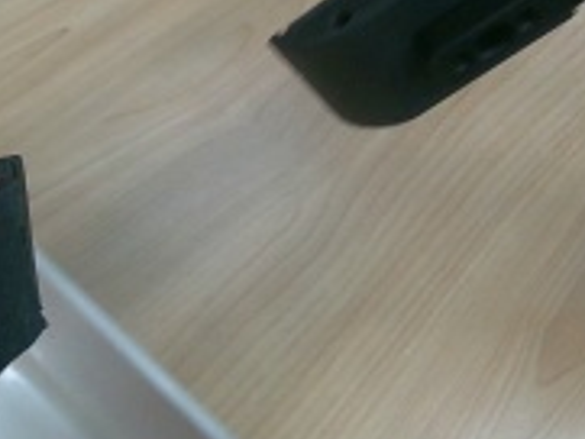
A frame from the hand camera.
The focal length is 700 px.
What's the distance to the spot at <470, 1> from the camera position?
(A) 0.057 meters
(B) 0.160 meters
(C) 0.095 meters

C

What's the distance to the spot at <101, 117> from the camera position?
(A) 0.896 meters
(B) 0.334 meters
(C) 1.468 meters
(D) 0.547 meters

B

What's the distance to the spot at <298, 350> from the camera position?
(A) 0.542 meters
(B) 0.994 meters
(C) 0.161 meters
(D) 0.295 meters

D

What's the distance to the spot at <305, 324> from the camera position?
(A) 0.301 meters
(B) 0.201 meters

A

